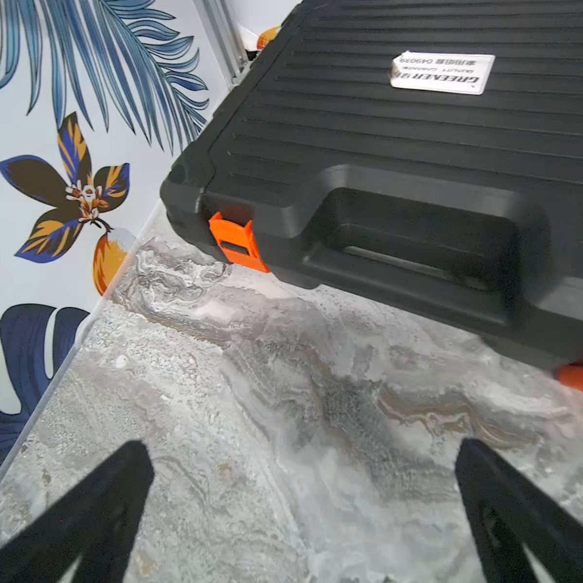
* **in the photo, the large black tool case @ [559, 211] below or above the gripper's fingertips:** above
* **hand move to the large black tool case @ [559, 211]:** right 12.0 cm, up 4.4 cm, forward 8.7 cm
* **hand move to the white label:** right 8.8 cm, up 10.4 cm, forward 20.0 cm
